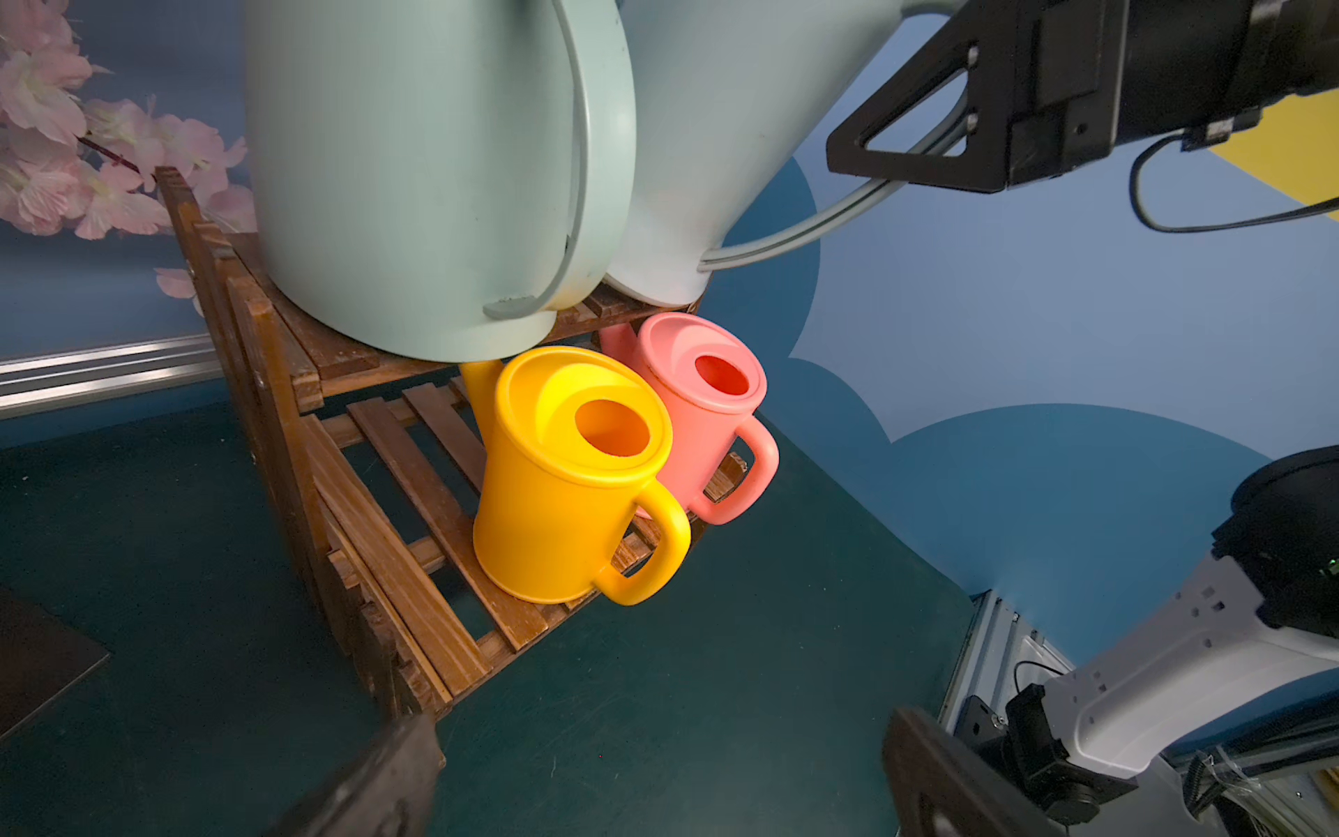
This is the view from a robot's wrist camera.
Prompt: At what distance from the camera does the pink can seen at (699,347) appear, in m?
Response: ~0.310 m

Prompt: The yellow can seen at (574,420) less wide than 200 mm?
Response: Yes

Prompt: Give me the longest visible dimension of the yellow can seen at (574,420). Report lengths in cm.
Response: ~13.9 cm

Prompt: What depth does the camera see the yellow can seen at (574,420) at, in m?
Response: ~0.226 m

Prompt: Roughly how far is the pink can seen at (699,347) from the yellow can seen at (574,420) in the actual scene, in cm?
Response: ~11.8 cm

